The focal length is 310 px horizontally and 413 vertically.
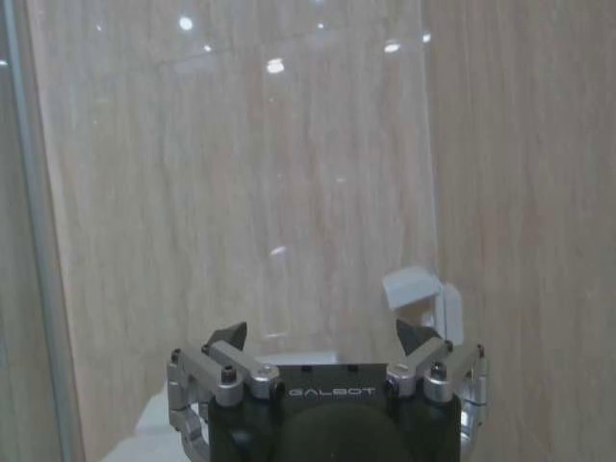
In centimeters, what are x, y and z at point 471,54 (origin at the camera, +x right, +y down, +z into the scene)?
(27.5, -23.0, 53.2)

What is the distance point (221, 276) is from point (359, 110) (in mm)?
485

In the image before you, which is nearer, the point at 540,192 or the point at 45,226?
the point at 540,192

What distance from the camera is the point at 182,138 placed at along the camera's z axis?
2.728 ft

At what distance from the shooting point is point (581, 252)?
1.065ft

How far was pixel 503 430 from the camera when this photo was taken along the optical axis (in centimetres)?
52.1

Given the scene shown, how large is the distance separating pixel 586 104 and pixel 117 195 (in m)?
0.973

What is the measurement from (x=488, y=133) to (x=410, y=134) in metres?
0.293

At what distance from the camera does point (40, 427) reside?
85.6 centimetres

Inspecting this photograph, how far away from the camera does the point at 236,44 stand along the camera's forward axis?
80.6 centimetres

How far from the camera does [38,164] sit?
2.824 ft

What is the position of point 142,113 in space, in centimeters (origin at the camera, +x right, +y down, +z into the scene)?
(-44.7, -24.4, 84.0)

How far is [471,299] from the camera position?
606 millimetres

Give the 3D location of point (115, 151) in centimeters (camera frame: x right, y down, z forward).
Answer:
(-52.8, -16.9, 85.4)

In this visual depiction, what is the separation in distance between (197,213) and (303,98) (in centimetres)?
35.9

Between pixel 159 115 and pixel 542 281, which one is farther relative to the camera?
pixel 159 115

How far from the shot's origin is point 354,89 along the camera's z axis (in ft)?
2.572

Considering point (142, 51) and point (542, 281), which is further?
point (142, 51)

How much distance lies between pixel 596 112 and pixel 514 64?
146 millimetres

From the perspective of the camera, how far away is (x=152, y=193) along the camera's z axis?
0.849m

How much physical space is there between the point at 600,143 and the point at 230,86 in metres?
0.740
